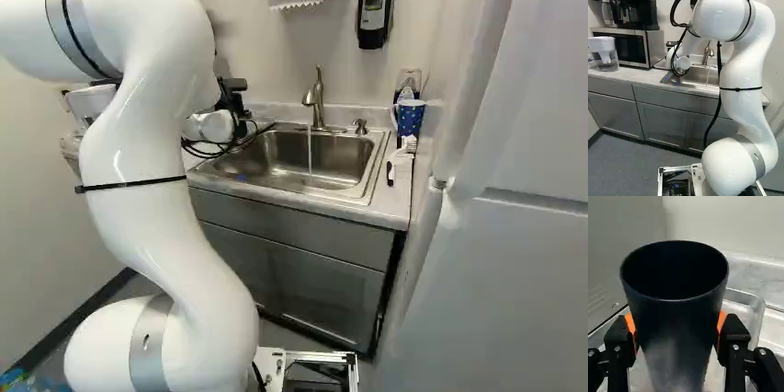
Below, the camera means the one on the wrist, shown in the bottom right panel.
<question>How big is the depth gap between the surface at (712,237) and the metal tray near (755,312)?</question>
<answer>2.2 inches</answer>
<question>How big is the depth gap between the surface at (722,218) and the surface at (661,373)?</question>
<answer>7.8 inches</answer>
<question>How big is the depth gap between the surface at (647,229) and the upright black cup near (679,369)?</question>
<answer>6.4 inches</answer>
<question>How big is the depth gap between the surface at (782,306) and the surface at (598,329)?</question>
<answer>3.3 inches</answer>
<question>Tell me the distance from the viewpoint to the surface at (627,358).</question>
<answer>4.9 inches</answer>
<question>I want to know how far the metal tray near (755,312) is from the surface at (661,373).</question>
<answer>9.3 inches</answer>
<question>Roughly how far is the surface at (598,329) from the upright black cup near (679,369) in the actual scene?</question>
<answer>7.8 inches</answer>
